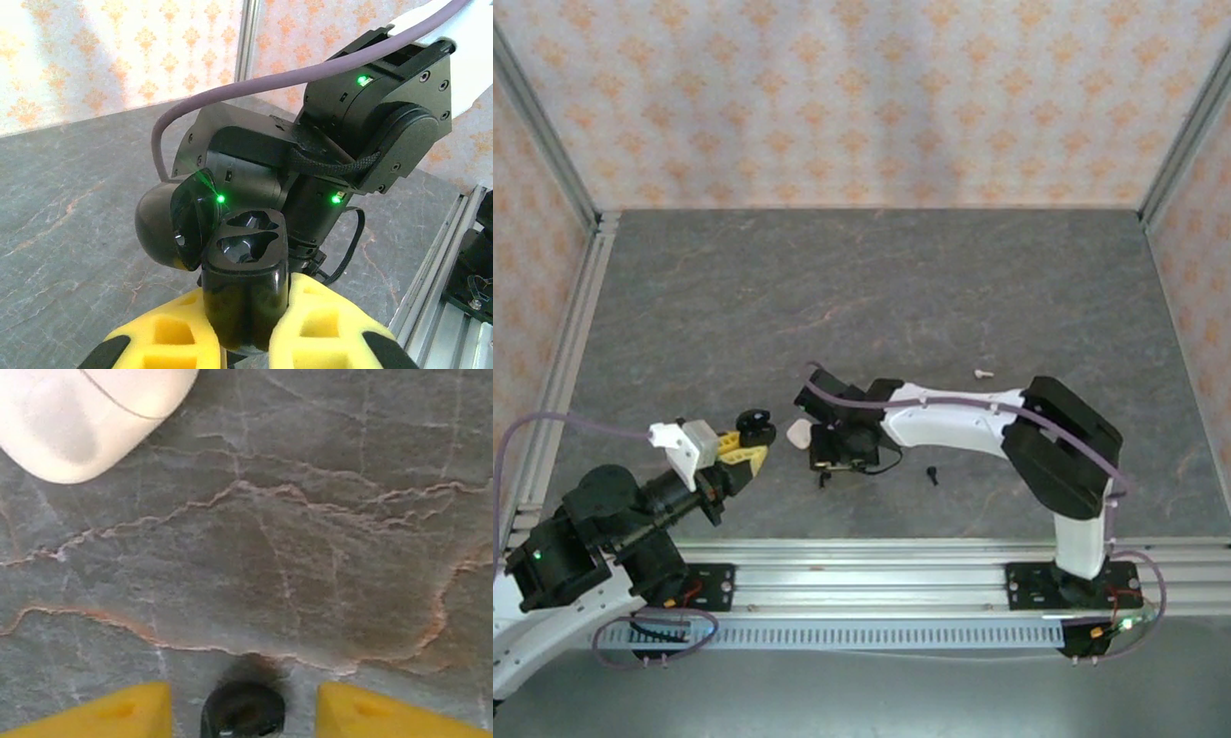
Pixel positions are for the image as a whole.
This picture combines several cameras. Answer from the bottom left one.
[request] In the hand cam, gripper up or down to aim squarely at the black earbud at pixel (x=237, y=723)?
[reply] Down.
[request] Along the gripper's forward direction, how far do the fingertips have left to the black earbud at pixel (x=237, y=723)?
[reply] 9 mm.
